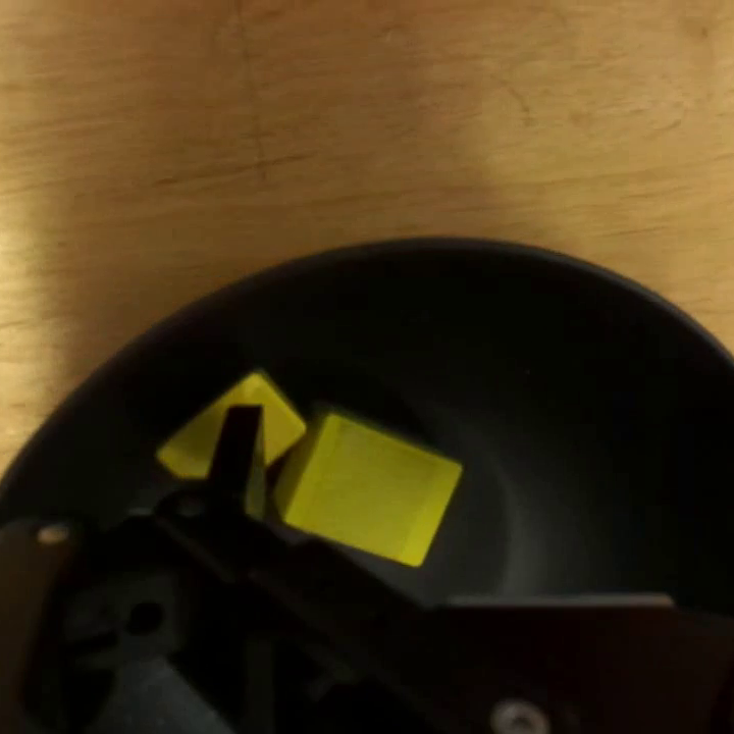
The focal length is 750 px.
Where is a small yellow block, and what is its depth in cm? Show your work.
Position in the image: (364, 487)
Edges: (289, 458), (440, 521)
Size in the image = √((440 - 289)² + (521 - 458)²) = 164 px
Physical size ≈ 4.1 cm
Depth = focal length · physical size / size in the image = 750 · 4.1 / 164 = 18.7 cm
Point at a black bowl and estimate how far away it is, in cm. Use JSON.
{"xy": [495, 348], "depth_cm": 17.6}
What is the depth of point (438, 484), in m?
0.182
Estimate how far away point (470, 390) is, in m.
0.186
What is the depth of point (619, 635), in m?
0.090
